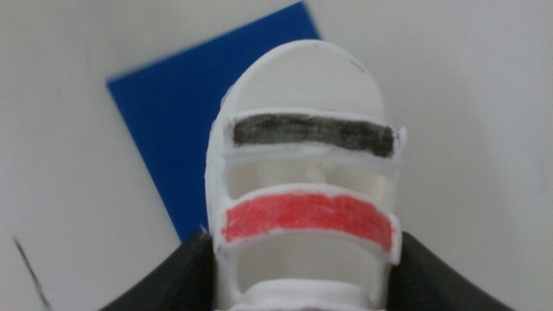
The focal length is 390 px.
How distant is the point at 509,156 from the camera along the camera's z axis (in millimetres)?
206

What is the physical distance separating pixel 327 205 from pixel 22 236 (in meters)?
0.144

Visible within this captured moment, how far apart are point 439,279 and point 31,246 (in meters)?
0.163

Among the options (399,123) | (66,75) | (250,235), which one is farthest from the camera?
(399,123)

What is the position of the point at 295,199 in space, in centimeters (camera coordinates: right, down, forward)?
(0.6, 1.0, 9.0)

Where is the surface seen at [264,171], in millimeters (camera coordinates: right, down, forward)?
(-1, 3, 95)

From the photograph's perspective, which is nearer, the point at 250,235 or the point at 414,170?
the point at 250,235

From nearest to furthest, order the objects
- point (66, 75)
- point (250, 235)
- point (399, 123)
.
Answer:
1. point (250, 235)
2. point (66, 75)
3. point (399, 123)

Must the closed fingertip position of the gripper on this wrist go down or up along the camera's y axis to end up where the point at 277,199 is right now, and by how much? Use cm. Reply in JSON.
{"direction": "up", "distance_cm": 2.2}

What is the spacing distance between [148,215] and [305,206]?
0.356 feet

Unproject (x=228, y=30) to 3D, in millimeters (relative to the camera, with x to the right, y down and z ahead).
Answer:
(-19, -58, 179)

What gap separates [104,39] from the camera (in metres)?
0.171

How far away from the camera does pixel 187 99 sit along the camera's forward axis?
177 millimetres

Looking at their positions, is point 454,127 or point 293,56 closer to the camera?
point 293,56

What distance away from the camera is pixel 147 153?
175mm

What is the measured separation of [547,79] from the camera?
0.208m

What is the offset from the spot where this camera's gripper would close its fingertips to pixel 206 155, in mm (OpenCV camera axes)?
(-37, -33, 60)

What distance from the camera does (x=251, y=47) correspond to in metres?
0.181

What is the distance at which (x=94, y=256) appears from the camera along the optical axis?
0.567ft

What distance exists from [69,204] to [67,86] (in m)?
0.051

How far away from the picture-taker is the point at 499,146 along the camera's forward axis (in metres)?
0.205

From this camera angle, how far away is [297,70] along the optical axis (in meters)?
0.106

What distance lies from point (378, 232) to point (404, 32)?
0.132 m

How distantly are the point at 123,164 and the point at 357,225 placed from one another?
4.70 inches

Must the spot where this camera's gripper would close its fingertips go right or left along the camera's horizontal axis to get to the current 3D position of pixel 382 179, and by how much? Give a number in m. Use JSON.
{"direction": "right", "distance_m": 0.044}

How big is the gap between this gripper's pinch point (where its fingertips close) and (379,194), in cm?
7.8

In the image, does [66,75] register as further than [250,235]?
Yes
